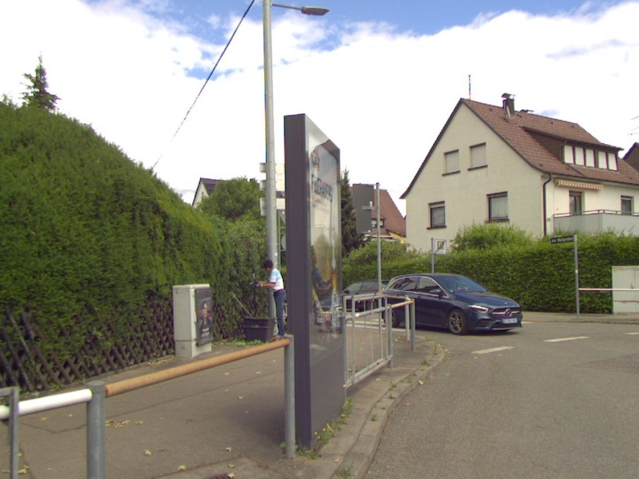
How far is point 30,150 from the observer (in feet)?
20.2

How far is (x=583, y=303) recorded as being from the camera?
18937 millimetres

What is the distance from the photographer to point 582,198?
31.1m

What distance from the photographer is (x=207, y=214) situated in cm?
1057

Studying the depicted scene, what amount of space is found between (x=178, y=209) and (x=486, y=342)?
705 cm

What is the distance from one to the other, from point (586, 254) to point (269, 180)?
48623 mm

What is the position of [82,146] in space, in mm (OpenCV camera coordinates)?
(-2842, -1063, 6675)

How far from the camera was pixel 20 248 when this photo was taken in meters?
5.65

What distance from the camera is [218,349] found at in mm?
9394

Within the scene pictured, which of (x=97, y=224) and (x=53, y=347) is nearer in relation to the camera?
(x=53, y=347)

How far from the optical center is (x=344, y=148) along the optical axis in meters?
5.71

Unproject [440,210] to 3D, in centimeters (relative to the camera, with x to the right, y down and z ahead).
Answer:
(722, -165, 3475)

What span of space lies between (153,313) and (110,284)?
4.59 ft

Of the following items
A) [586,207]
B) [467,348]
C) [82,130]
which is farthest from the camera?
[586,207]

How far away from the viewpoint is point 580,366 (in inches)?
356

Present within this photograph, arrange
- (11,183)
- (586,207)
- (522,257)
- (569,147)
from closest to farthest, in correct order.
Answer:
(11,183) < (522,257) < (586,207) < (569,147)

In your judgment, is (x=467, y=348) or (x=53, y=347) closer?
(x=53, y=347)

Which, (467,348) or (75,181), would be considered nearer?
(75,181)

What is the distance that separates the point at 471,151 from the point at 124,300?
27923 millimetres

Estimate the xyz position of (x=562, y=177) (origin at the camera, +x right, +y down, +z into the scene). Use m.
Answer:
(11.99, -2.94, 29.23)

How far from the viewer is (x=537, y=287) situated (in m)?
22.5

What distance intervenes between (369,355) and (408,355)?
65 centimetres

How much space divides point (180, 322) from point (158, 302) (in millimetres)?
591
